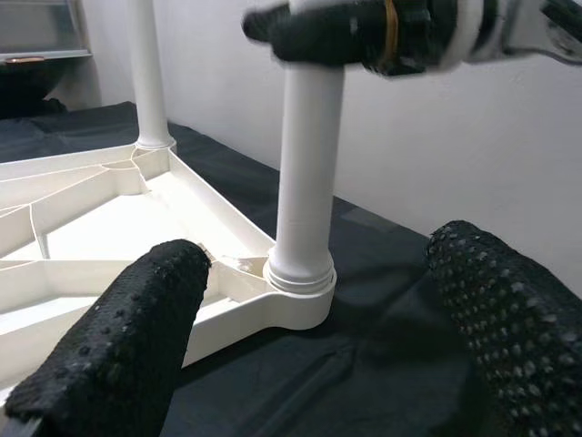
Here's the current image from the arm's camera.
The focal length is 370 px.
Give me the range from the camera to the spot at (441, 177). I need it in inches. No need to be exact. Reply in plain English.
I'd estimate 19 inches.
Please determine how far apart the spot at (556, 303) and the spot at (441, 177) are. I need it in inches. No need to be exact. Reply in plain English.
Around 18 inches, point to point.
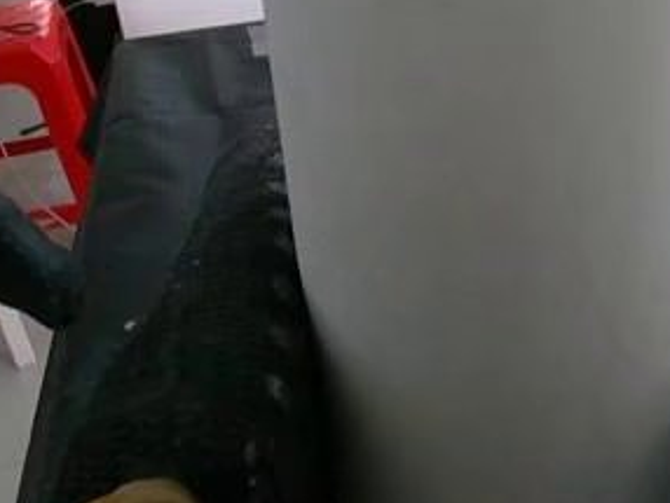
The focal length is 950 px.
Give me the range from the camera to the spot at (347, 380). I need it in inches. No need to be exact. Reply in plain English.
I'd estimate 3 inches.
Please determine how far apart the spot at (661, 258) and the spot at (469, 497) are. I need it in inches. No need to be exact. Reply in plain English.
Around 1 inch, point to point.
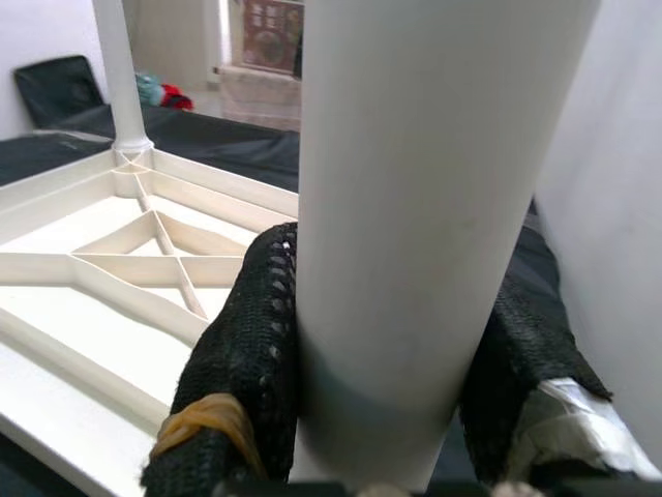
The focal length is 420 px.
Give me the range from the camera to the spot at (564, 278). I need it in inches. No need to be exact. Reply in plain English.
I'd estimate 22 inches.
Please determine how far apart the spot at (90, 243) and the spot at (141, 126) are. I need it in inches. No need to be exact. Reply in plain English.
Around 9 inches, point to point.
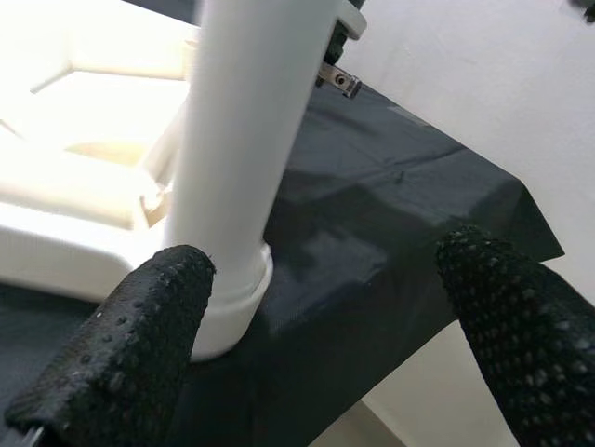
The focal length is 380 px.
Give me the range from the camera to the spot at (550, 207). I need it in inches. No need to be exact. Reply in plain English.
I'd estimate 23 inches.
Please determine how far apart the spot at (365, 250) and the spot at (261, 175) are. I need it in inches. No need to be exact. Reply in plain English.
Around 7 inches, point to point.
